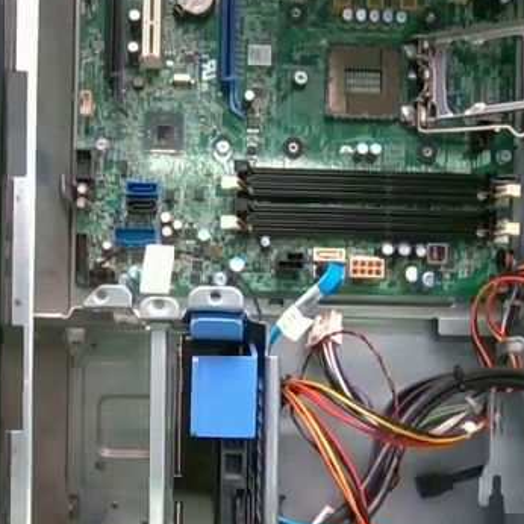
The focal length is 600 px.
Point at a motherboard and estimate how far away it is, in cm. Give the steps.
Pixel: (247, 135)
Edges: (76, 135), (514, 139)
Size in pixels = sqrt((514 - 76)^2 + (139 - 135)^2) = 438 px
Actual size: about 24.2 cm
Distance = focal length * actual size / size in pixels = 600 * 24.2 / 438 = 33.2 cm
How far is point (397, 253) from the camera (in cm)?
33.0
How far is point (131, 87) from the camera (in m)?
0.327
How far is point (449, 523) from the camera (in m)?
0.352
